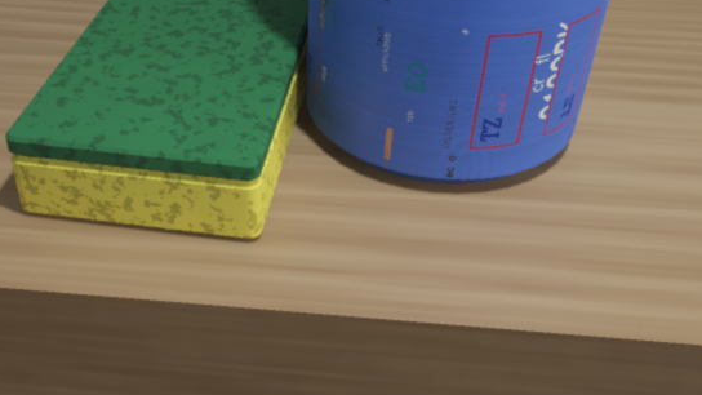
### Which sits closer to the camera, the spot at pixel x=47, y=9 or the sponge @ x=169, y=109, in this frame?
the sponge @ x=169, y=109

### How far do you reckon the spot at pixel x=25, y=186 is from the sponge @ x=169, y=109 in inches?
~1.7 inches

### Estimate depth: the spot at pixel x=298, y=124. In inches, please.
~10.8 inches

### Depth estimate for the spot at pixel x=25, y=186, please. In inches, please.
~8.8 inches

